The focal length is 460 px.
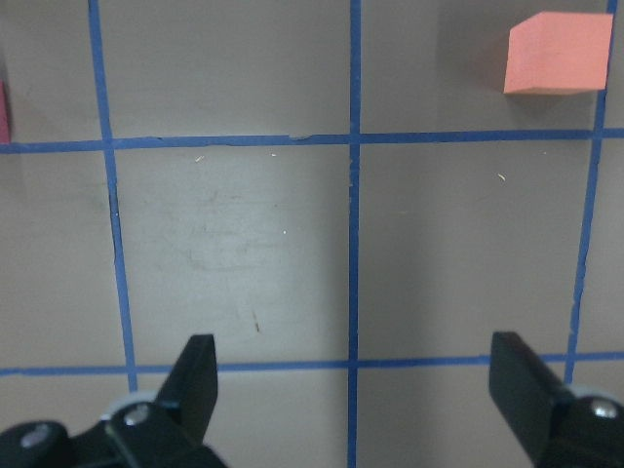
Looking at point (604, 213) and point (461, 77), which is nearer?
point (461, 77)

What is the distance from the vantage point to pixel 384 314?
0.487 meters

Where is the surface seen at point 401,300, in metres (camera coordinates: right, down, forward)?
(0.086, 0.072, 0.484)

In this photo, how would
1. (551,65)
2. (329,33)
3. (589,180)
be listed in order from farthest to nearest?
(589,180) > (329,33) > (551,65)

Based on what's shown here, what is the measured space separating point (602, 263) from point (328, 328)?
0.978 feet

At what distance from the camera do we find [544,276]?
48.2 centimetres

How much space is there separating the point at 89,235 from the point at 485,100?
0.416 meters

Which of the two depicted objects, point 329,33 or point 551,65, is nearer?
point 551,65

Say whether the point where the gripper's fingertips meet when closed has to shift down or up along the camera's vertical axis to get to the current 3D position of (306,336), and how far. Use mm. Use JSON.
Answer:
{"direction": "down", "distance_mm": 74}

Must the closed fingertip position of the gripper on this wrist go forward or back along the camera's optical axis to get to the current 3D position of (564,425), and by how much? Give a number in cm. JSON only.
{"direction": "back", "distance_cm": 6.2}

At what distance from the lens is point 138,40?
0.423m

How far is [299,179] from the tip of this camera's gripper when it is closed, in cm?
31.0

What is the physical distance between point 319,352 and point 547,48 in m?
0.361

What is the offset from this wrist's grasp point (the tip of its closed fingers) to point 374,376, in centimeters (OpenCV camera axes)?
(4.9, 12.1, 34.4)

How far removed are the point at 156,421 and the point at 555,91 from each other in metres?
0.427

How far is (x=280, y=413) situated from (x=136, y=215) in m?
0.266

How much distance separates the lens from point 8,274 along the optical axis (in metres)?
0.468

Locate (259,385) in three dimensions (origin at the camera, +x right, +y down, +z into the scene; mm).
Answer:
(-66, 169, 502)

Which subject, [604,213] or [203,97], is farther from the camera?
[604,213]

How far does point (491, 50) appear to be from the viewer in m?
0.433

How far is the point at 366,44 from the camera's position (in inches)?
16.85

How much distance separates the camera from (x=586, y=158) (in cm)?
45.7

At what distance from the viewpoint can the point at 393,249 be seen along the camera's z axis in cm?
47.2

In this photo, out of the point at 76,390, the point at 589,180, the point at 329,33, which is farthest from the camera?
the point at 76,390

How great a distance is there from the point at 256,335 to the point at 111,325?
0.505 ft

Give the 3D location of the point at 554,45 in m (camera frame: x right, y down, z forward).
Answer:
(0.195, -0.156, 0.377)

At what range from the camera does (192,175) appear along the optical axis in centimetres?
45.1
